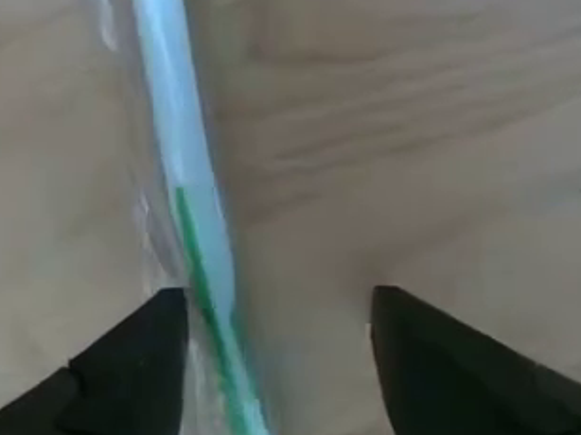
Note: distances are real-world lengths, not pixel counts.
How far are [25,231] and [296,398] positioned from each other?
0.206 feet

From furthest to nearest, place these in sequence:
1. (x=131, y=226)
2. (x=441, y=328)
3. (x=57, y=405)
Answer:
(x=131, y=226) > (x=441, y=328) > (x=57, y=405)

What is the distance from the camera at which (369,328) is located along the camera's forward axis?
119 millimetres

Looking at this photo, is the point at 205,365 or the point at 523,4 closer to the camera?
the point at 523,4

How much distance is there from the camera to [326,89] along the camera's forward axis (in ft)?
0.344

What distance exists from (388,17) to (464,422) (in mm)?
62

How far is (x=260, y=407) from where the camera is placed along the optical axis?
4.81 inches

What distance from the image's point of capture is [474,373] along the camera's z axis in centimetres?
7.6

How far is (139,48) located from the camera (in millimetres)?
103

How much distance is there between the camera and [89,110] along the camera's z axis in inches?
4.22

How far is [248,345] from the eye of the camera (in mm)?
119

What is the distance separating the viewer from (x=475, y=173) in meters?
0.109

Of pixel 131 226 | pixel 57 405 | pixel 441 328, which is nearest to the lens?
pixel 57 405

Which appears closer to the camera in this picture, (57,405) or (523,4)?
(57,405)

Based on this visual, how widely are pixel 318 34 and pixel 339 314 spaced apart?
0.051 meters

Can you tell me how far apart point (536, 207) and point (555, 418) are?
0.052 metres

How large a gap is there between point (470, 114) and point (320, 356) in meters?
0.052

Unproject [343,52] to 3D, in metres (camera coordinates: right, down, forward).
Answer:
(0.009, -0.028, 0.103)

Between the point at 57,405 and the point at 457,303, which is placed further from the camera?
the point at 457,303

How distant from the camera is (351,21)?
101 millimetres

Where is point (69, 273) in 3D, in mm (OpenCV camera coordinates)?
(-44, 11, 118)

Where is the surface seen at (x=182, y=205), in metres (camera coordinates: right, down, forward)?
(-0.020, -0.002, 0.110)
